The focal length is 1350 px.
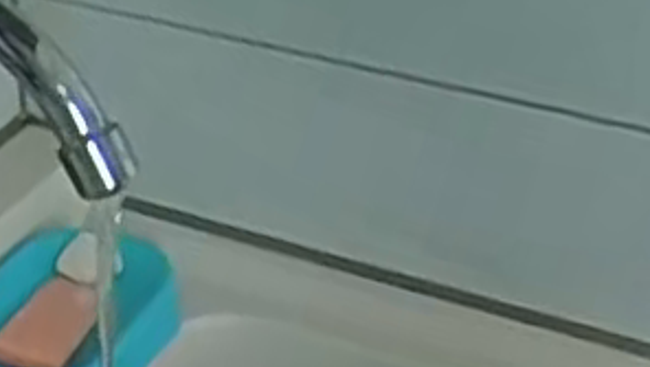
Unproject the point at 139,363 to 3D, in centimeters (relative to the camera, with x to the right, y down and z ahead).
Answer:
(-11.3, 11.0, 81.7)

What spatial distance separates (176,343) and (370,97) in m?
0.18

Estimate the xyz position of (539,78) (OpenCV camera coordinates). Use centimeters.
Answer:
(10.4, -5.1, 66.3)

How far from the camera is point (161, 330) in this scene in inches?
31.80

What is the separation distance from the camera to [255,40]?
0.74m

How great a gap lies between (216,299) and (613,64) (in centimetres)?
31.1

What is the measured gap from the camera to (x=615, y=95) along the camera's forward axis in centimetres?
66.8

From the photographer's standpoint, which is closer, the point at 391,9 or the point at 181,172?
the point at 391,9

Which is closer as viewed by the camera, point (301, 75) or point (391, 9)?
point (391, 9)

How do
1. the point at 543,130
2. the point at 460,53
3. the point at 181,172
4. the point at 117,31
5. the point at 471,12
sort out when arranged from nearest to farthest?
the point at 471,12 < the point at 460,53 < the point at 543,130 < the point at 117,31 < the point at 181,172

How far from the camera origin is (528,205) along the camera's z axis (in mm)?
806

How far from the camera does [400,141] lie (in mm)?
782

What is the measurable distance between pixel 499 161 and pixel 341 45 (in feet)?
0.41

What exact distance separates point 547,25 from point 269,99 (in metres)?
0.24

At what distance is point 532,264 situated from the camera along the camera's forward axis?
858 millimetres

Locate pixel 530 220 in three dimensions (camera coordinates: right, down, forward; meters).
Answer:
(0.124, 0.023, 0.820)

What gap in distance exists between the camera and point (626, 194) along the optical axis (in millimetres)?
771

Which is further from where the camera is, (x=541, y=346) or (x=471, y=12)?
(x=541, y=346)

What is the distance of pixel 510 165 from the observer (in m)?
0.77

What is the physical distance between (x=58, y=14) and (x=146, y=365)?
0.727 feet

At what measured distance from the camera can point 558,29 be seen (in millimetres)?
591

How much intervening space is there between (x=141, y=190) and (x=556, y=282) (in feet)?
0.93

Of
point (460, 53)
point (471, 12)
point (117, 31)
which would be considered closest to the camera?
point (471, 12)
